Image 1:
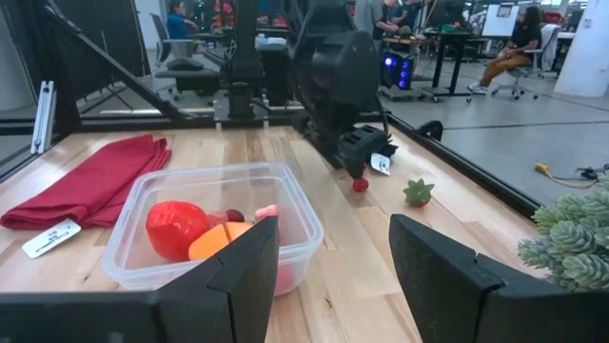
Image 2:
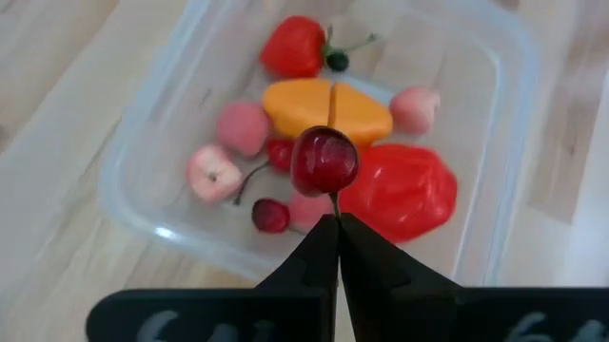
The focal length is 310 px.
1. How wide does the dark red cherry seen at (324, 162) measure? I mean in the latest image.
21 millimetres.
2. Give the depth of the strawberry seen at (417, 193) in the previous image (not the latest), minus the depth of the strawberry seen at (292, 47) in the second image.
237 millimetres.
